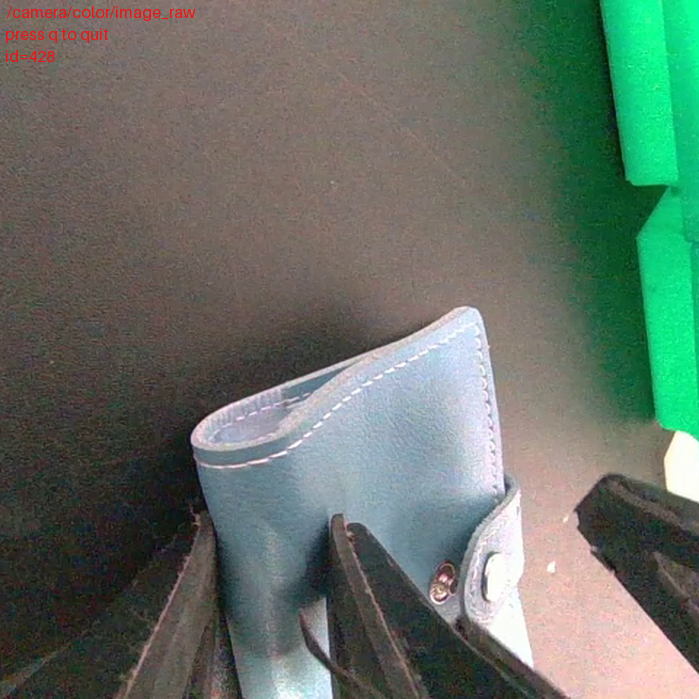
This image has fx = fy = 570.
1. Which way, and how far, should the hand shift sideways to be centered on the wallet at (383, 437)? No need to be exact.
2 centimeters to the right, more or less.
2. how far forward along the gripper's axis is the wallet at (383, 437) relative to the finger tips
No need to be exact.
1 centimeter or so.
